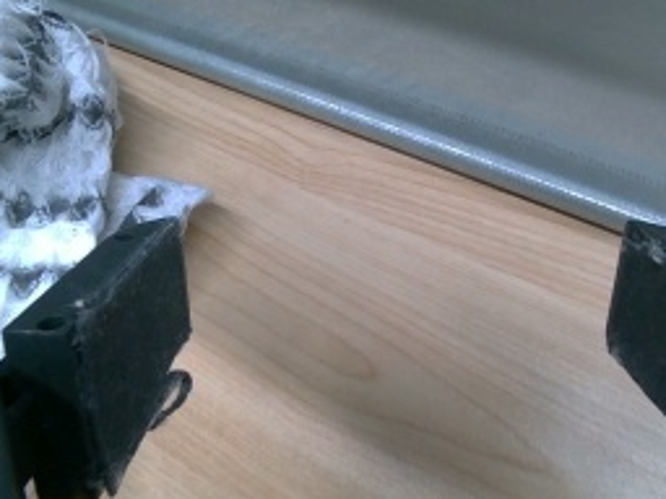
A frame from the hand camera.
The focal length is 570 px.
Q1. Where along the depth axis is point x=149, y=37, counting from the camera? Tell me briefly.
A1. Point x=149, y=37 sits 0.241 m from the camera.

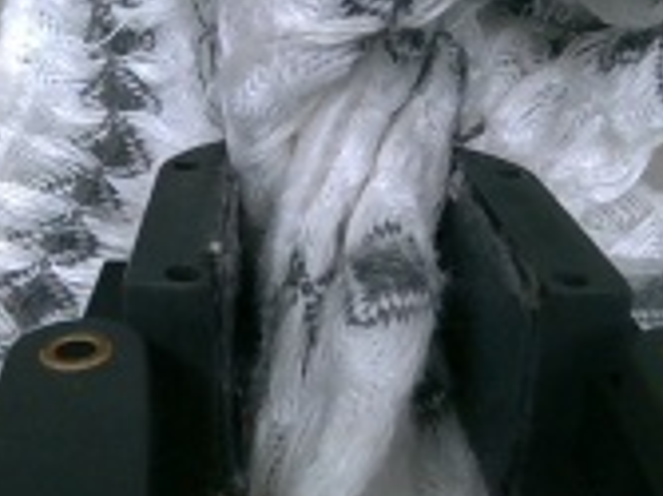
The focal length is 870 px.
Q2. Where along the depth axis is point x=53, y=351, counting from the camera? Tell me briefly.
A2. Point x=53, y=351 sits 0.070 m from the camera.

